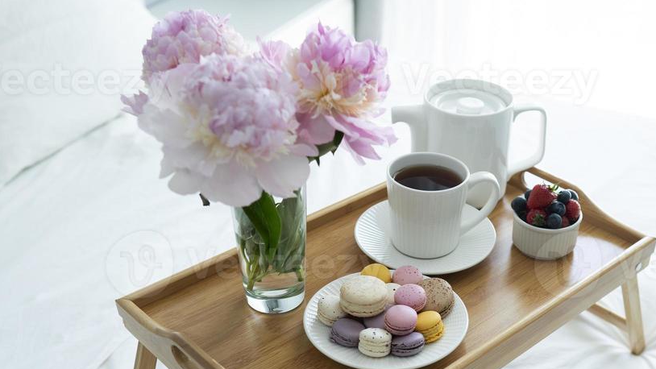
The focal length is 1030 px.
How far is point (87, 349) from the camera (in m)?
1.29
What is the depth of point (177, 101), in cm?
86.7
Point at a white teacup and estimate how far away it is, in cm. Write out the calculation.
Position in the image: (434, 208)
Opposite edges: (390, 239), (488, 172)
Apparent size = √((488 − 390)² + (239 − 172)²) = 119 px
Actual size ≈ 13.1 cm
Depth = focal length × actual size ÷ apparent size = 1030 × 13.1 ÷ 119 = 113.4 cm
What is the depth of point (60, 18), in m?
1.58
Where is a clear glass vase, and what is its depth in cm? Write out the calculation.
Position in the image: (272, 251)
Opposite edges: (271, 196), (273, 313)
Apparent size = √((273 − 271)² + (313 − 196)²) = 117 px
Actual size ≈ 12.0 cm
Depth = focal length × actual size ÷ apparent size = 1030 × 12.0 ÷ 117 = 105.6 cm
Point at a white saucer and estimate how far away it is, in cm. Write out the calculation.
Position in the image: (387, 361)
Opposite edges: (306, 331), (459, 342)
Apparent size = √((459 − 306)² + (342 − 331)²) = 153 px
Actual size ≈ 15.3 cm
Depth = focal length × actual size ÷ apparent size = 1030 × 15.3 ÷ 153 = 103.0 cm
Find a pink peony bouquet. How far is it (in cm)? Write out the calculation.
Position in the image: (257, 130)
Opposite edges: (221, 19), (297, 302)
Apparent size = √((297 − 221)² + (302 − 19)²) = 293 px
Actual size ≈ 26.2 cm
Depth = focal length × actual size ÷ apparent size = 1030 × 26.2 ÷ 293 = 92.1 cm
